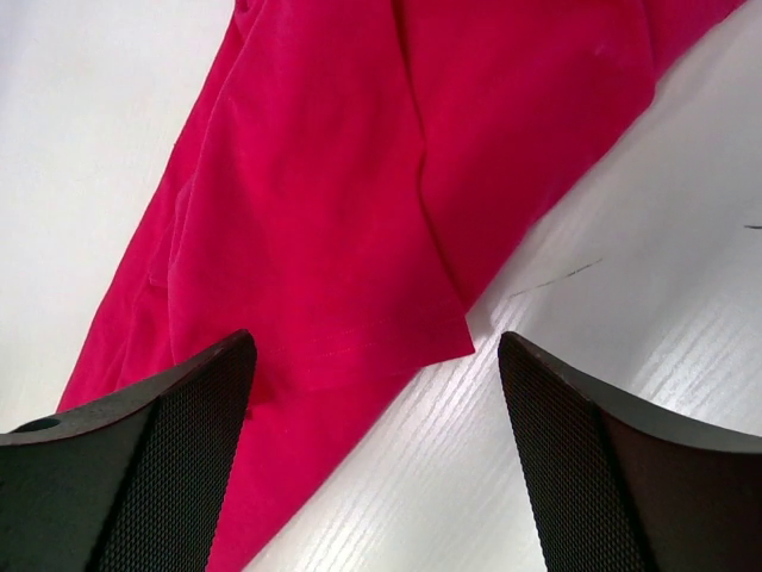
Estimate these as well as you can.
Robot, is the red cloth seen at (x=374, y=148) under 5 cm from your finger tips? (yes/no) -> No
